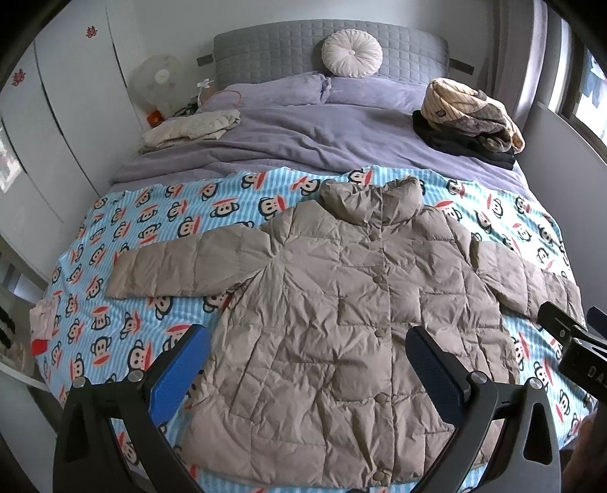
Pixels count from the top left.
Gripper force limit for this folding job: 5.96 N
Input: How far apart, point to point, are the taupe puffer jacket at 342,322 and the monkey-print blanket at 152,212? A rough figure will do.
Output: about 25 in
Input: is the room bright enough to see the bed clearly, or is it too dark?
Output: bright enough, clearly visible
Input: When you look at this picture and think about how far things are from the camera, which would you say is nearer, the spot at pixel 461,250 or the monkey-print blanket at 152,212?
Output: the spot at pixel 461,250
Input: Tell me which of the taupe puffer jacket at 342,322 and the spot at pixel 375,101 is more distant from the lens.
Output: the spot at pixel 375,101
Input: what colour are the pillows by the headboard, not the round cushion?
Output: greyish purple
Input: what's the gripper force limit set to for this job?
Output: The gripper force limit is 5.96 N.
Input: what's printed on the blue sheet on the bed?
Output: It has repeated cartoon monkey faces with red details over a striped background.
Input: Tell me the distance from the viewpoint to the spot at pixel 246,190. A rough figure will do.
Output: about 24 in
